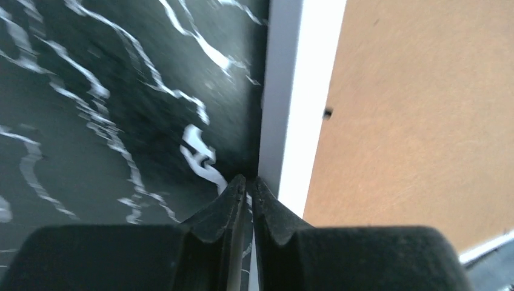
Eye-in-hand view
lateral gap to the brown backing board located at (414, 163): 13 cm right.
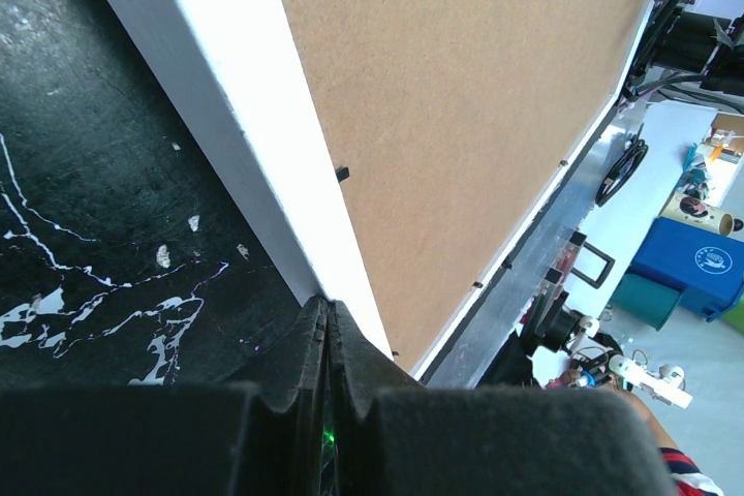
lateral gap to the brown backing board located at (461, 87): 5 cm right.
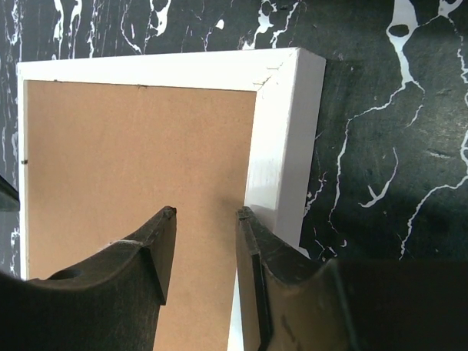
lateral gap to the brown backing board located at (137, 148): 5 cm left.
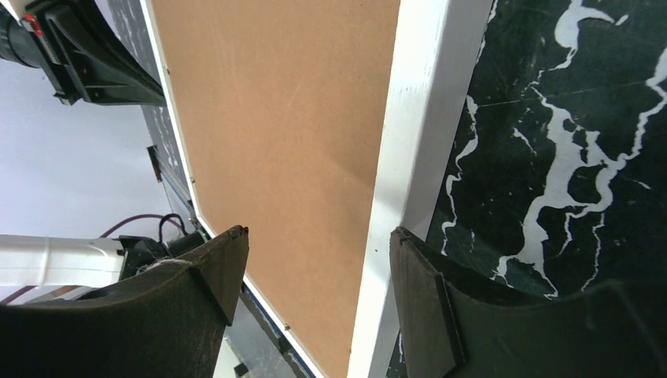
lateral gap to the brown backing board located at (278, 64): 2 cm left.
